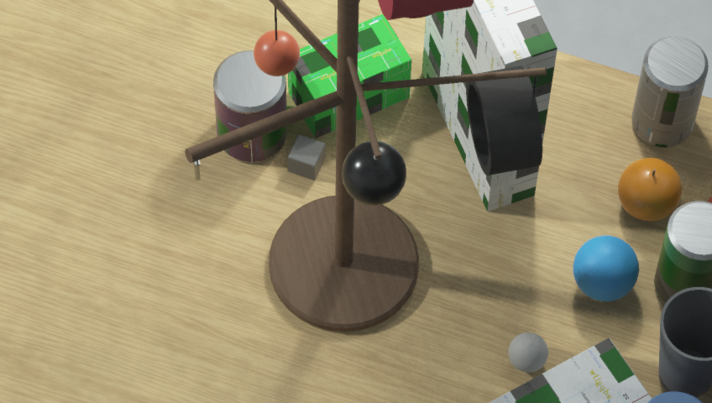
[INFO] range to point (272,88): 2.54 metres
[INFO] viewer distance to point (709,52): 3.50 metres
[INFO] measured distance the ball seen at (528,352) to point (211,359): 0.32 metres
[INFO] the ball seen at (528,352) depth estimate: 2.48 metres
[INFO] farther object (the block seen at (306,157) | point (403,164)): the block seen at (306,157)
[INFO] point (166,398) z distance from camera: 2.49 metres
